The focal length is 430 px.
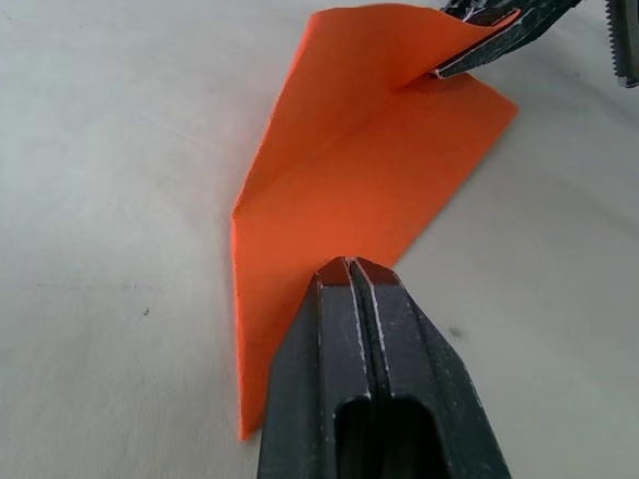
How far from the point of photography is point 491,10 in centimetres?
14.7

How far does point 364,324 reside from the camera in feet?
0.229

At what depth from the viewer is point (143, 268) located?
9.8 cm

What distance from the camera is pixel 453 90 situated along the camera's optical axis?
0.155 m

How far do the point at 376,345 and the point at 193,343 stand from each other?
0.045 m

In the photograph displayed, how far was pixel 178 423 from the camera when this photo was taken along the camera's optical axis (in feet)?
0.271

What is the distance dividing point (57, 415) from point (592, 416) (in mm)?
119

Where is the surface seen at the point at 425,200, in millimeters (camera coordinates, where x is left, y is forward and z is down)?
(-31, 126, -11)

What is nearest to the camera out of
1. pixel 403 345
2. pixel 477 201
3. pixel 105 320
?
pixel 403 345

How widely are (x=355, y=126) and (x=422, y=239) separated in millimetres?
40

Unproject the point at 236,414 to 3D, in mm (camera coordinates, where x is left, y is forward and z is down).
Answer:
(17, 85, 35)

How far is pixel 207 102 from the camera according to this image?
132 mm

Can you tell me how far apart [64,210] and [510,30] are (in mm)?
150

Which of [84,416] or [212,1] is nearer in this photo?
[84,416]

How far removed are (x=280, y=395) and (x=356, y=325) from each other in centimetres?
1.7

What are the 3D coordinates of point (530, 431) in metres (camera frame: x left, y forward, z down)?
(-0.048, 0.097, 0.044)

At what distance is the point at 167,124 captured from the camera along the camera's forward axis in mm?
123

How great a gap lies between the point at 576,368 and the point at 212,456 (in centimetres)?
9.1

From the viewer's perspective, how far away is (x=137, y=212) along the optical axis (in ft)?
0.345

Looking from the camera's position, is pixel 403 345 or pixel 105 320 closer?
pixel 403 345

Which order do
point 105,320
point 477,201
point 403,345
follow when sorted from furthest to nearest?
point 477,201 > point 105,320 > point 403,345

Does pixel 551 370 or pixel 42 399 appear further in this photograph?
pixel 551 370

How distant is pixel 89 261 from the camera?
9.6 centimetres
